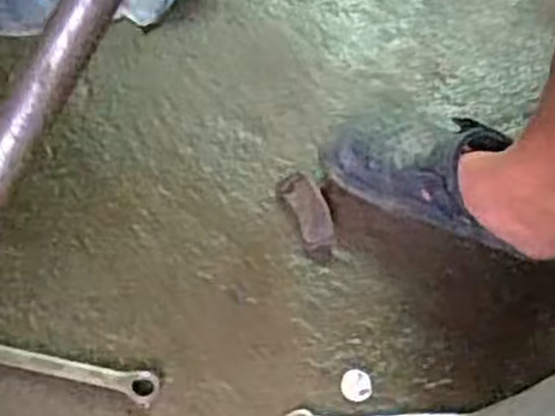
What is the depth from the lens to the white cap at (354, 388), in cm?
80.1
